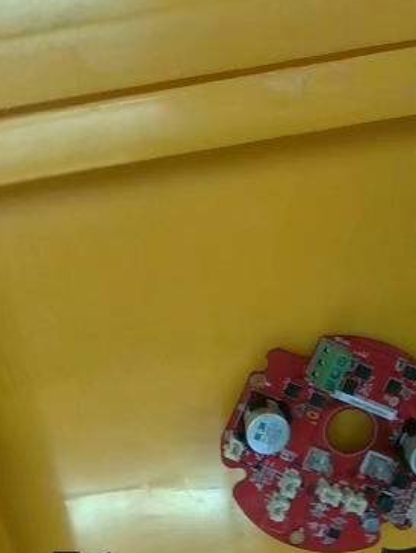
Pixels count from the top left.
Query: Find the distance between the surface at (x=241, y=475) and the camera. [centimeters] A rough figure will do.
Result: 24
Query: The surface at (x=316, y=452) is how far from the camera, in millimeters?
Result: 226
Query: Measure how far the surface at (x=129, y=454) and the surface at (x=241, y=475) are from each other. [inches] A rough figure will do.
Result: 2
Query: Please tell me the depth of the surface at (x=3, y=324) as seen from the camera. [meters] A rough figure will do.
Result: 0.23
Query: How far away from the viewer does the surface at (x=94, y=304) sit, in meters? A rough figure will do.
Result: 0.22
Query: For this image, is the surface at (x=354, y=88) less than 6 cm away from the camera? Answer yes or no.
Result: No.
